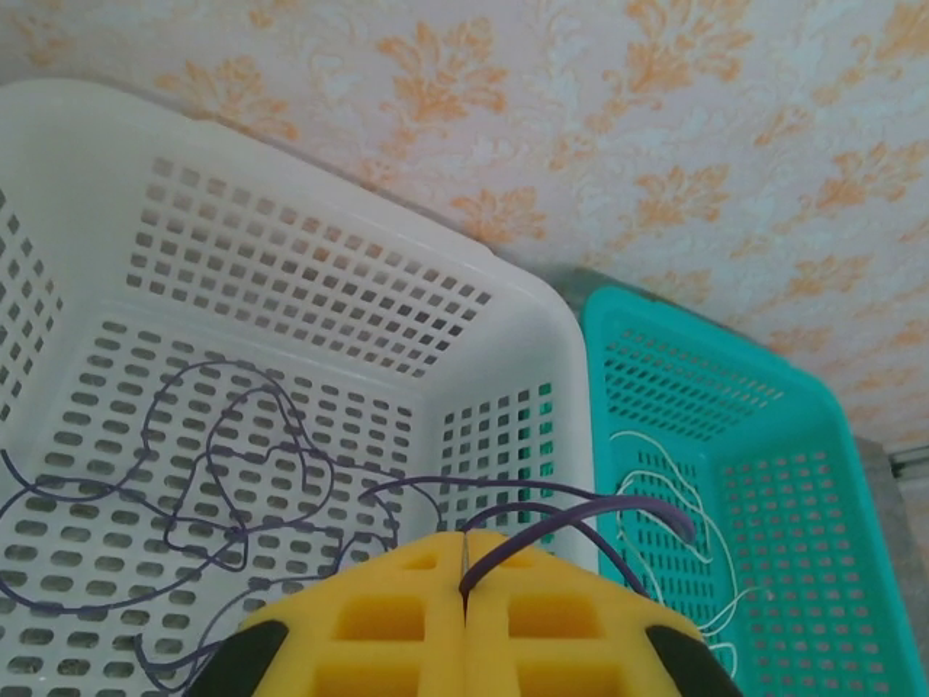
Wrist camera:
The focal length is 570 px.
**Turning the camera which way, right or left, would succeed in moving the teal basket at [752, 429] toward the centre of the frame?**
right

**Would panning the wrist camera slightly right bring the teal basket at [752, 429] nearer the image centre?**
yes

